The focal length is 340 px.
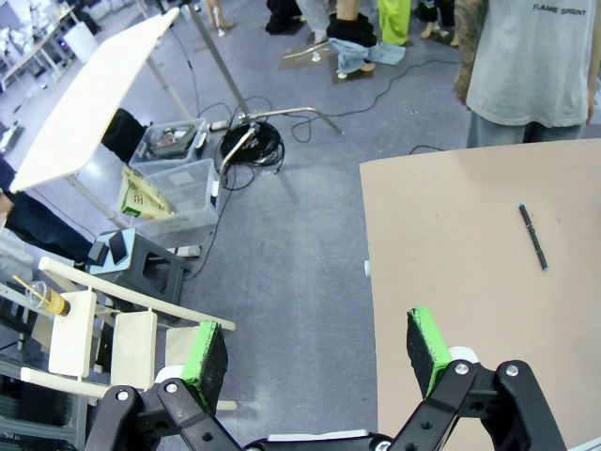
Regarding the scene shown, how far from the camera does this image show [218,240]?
1.769 metres

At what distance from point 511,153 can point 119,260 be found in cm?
140.6

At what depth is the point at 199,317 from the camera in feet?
4.368

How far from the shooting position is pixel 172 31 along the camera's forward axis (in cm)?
349.8

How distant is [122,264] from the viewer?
4.199 ft

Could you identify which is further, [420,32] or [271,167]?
[420,32]

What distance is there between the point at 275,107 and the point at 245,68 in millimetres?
668

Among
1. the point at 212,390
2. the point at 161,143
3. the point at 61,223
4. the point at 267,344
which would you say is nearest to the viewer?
the point at 212,390

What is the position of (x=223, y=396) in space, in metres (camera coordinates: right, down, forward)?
(-0.335, 0.731, 1.350)

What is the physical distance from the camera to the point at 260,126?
2.000 metres

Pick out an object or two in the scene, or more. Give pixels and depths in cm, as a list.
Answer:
- dark pen (534, 237): 49.6 cm

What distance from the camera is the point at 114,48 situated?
5.066 ft

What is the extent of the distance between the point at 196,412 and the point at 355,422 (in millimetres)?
1315

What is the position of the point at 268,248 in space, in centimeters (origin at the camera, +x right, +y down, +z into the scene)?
(-15.7, 8.9, 165.9)

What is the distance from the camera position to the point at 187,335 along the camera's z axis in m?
1.352

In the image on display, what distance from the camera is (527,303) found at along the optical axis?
457 millimetres

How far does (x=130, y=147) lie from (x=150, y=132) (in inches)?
6.89

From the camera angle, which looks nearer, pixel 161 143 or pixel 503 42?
pixel 503 42
